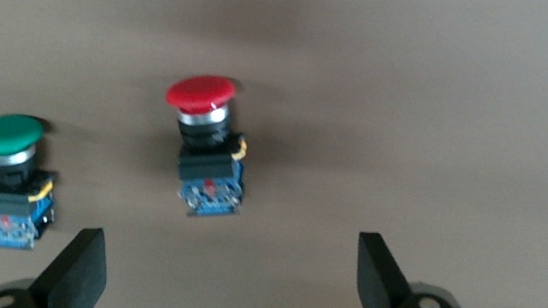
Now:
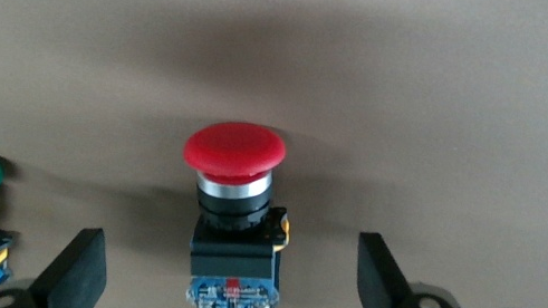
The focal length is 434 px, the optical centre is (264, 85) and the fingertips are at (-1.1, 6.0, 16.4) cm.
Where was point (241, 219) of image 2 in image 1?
[209, 139]
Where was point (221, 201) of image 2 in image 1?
[194, 127]
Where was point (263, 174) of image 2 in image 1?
[220, 106]
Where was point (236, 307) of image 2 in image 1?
[212, 200]
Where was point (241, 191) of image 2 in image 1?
[206, 118]
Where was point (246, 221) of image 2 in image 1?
[212, 140]
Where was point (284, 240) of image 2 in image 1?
[239, 151]
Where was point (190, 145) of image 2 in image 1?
[170, 92]
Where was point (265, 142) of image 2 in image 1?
[221, 84]
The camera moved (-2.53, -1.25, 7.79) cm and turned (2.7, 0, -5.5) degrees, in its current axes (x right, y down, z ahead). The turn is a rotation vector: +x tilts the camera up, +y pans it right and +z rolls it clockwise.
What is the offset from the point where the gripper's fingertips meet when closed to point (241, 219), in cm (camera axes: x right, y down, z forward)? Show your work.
In image 1: (209, 139)
Lens distortion: small
With the camera's turn undone = (209, 139) rotated by (-2.7, 0, 5.5) degrees = (203, 154)
Parallax in y = 154 - 219 = -65 px
Pixels from centre = 154 - 85 = 69 px
Depth = (focal length · move down - pixels from centre · move ahead) / parallax = (434 · (-1.25) - 69 · 7.79) / (-65) = (-542.5 - 537.51) / (-65) = -1080.01 / (-65) = 16.6 cm
Right of the camera = (x - centre x) · depth / focal length = (241 - 264) · 16.6 / 434 = -0.9 cm
Down from the camera = (y - centre y) · depth / focal length = (219 - 85) · 16.6 / 434 = 5.1 cm
Offset = (right, down, depth) - fingertips = (-0.9, 5.1, 16.6) - (-1.1, 6.0, 16.4) = (0.2, -0.9, 0.2) cm
Is that point where the fingertips would close? yes
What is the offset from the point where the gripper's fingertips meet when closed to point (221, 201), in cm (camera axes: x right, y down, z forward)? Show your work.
In image 1: (194, 127)
Lens distortion: small
With the camera's turn undone = (194, 127) rotated by (-2.7, 0, 5.5) degrees = (189, 141)
Parallax in y = 141 - 201 = -60 px
Pixels from centre = 141 - 85 = 56 px
Depth = (focal length · move down - pixels from centre · move ahead) / parallax = (434 · (-1.25) - 56 · 7.79) / (-60) = (-542.5 - 436.24) / (-60) = -978.74 / (-60) = 16.3 cm
Right of the camera = (x - centre x) · depth / focal length = (221 - 264) · 16.3 / 434 = -1.6 cm
Down from the camera = (y - centre y) · depth / focal length = (201 - 85) · 16.3 / 434 = 4.4 cm
Offset = (right, down, depth) - fingertips = (-1.6, 4.4, 16.3) - (-1.1, 6.0, 16.4) = (-0.5, -1.6, -0.1) cm
Is that point where the fingertips would close? maybe
